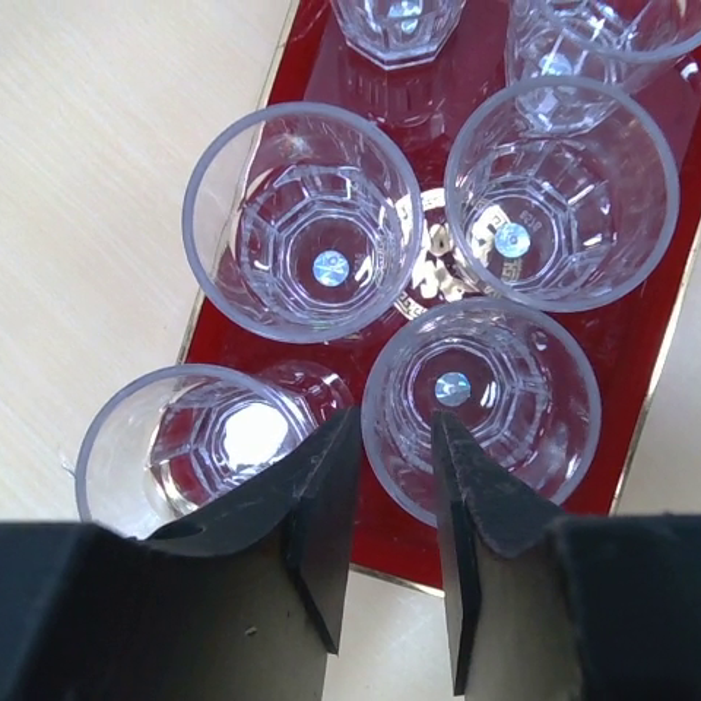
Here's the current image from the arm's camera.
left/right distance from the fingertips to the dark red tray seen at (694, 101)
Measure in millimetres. Looks like 115 mm to the right.
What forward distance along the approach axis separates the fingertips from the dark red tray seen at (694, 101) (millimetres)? I'd say 137 mm.
